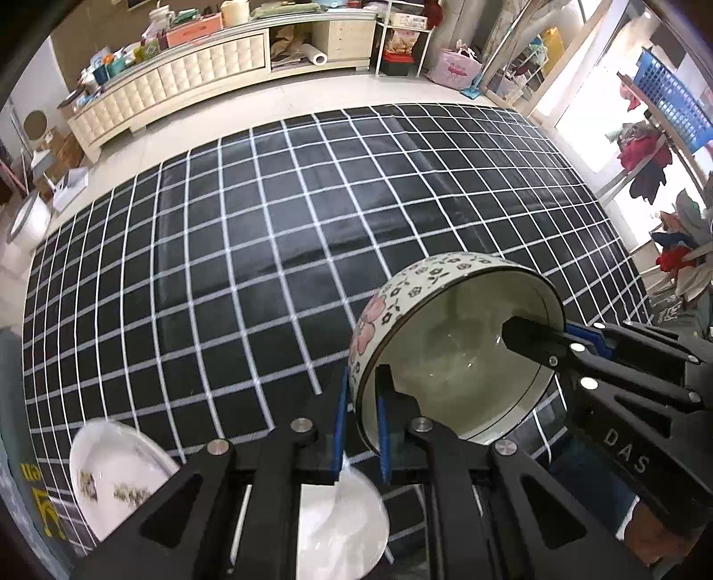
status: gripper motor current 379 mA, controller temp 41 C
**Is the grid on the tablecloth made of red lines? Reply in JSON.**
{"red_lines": false, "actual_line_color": "white"}

**What is the distance between the floral bowl near (x=455, y=356) and the spot near (x=342, y=526), measured point to point (millimetres)? Just the number.**
181

**Are the camera and the spot near (x=342, y=526) separated by more than 120 mm?**
Yes

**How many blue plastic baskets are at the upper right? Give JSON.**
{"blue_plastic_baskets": 1}

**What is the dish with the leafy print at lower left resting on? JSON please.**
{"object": "dish with leafy print", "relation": "on", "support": "table with grid-patterned cover"}

**Of the black checked cloth near (x=267, y=267) and the floral bowl near (x=455, y=356), which has the smaller depth?**
floral bowl

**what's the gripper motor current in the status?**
The gripper motor current is 379 mA.

**How far off is the black checked cloth near (x=267, y=267) from point (x=493, y=195) (millimetres)? Just the number.**
312

